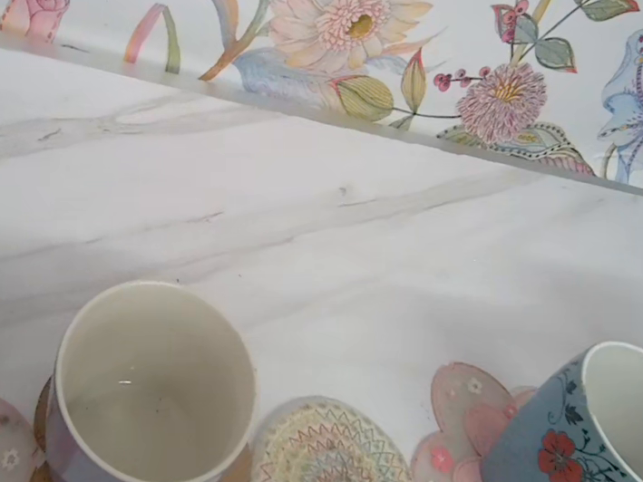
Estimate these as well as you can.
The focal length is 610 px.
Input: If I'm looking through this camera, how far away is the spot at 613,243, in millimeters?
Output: 630 mm, roughly.
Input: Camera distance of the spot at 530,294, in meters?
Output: 0.533 m from the camera.
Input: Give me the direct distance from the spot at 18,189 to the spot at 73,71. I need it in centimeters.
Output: It's about 13.1 cm.
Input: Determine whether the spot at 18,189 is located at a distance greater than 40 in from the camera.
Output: Nope
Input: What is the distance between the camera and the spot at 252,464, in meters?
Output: Depth: 0.337 m.
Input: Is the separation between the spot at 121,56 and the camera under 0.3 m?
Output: Nope
